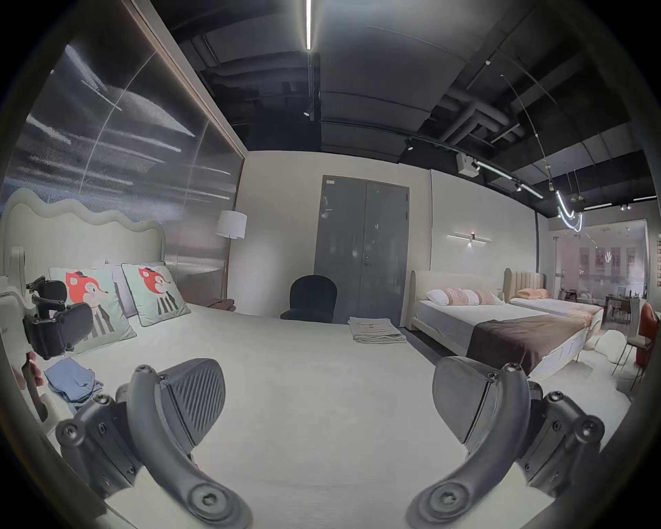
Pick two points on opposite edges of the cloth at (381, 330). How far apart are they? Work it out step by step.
Real size ~ 29.7 cm
Edge pixels: (350, 329), (400, 332)
Size in the image = sqrt((400 - 350)**2 + (332 - 329)**2) = 50 px
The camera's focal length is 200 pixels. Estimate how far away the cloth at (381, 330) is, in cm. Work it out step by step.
Distance from the camera = focal length * real size / size in the image = 200 * 29.7 / 50 = 118.8 cm
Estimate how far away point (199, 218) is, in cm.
193.6
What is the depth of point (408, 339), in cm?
245.8
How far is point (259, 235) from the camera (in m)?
2.791
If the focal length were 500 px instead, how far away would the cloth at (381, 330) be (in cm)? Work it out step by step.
Distance from the camera = focal length * real size / size in the image = 500 * 29.7 / 50 = 297.0 cm
